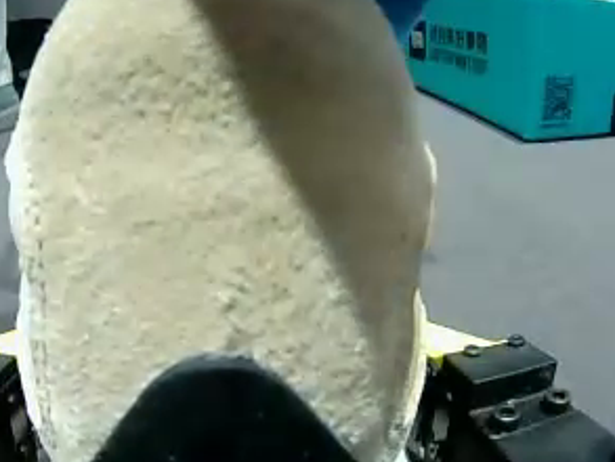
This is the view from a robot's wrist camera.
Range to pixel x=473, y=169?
~319 mm
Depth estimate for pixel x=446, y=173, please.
~310 mm
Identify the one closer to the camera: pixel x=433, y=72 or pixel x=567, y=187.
pixel x=567, y=187
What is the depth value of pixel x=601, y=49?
~344 mm
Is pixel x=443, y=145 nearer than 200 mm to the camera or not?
no
